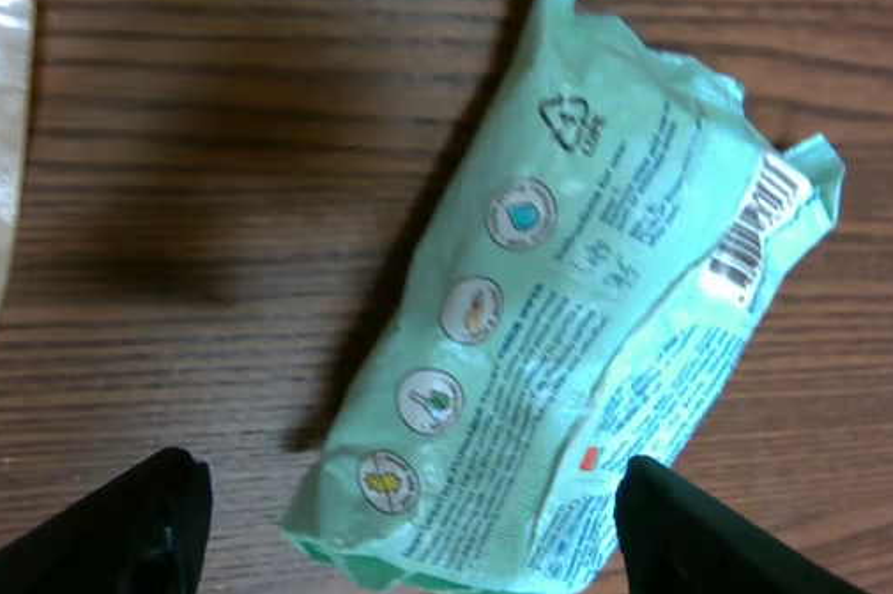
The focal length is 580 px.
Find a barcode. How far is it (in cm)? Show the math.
Position in the image: (780, 190)
Edges: (723, 297), (790, 168)
Size in pixels = √((790 − 723)² + (297 − 168)²) = 145 px
True size ≈ 2.8 cm
Distance = focal length × true size / size in pixels = 580 × 2.8 / 145 = 11.2 cm
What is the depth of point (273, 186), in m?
0.114
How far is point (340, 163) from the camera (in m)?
0.114
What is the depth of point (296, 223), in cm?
11.7
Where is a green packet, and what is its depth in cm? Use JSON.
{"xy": [630, 218], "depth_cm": 10.3}
